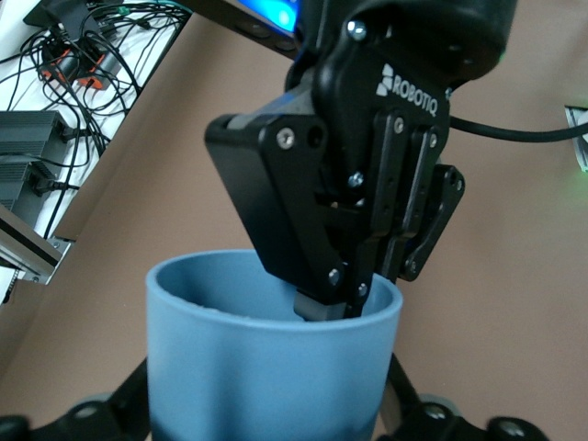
Measure the gap from the fingertips to the cup.
A) 0.07 m B) 0.04 m
Answer: A)
